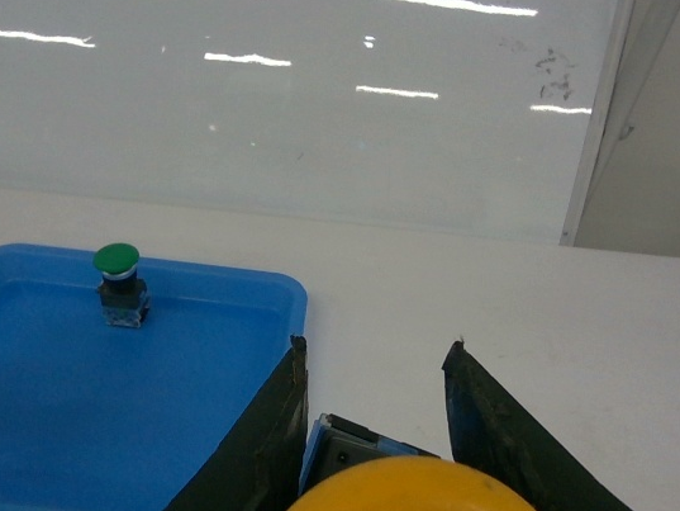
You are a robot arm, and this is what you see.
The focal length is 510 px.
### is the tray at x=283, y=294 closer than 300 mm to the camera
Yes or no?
No

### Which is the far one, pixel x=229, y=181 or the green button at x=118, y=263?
Pixel x=229, y=181

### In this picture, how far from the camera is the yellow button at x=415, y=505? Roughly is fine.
Roughly 6 cm

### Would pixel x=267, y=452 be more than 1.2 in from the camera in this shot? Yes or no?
Yes

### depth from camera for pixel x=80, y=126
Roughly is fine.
Roughly 63 cm

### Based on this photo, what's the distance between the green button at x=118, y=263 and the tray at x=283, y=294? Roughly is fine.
Roughly 15 cm

